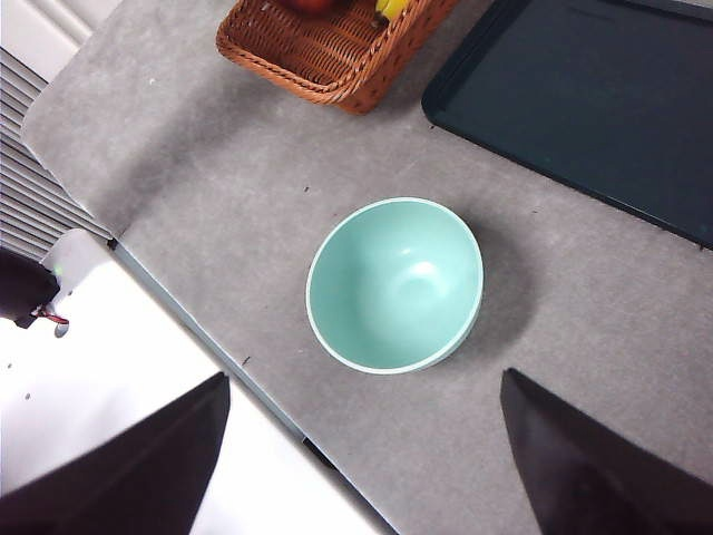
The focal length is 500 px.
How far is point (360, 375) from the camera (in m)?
0.364
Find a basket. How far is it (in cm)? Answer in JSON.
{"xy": [322, 49], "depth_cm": 49.6}
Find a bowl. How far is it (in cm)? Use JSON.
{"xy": [394, 284], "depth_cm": 37.7}
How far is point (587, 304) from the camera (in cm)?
32.2
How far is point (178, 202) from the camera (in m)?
0.503
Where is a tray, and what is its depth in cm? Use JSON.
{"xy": [580, 113], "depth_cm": 37.2}
